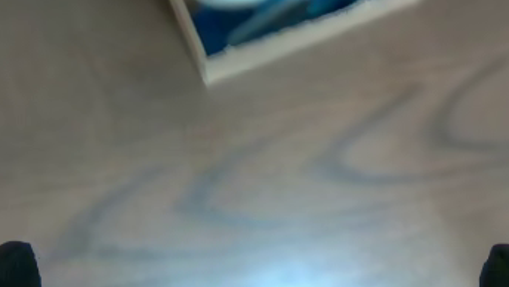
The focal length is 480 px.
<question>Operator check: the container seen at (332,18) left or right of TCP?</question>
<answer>Right</answer>
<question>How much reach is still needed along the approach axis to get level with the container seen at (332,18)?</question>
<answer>Roughly 24.5 cm</answer>
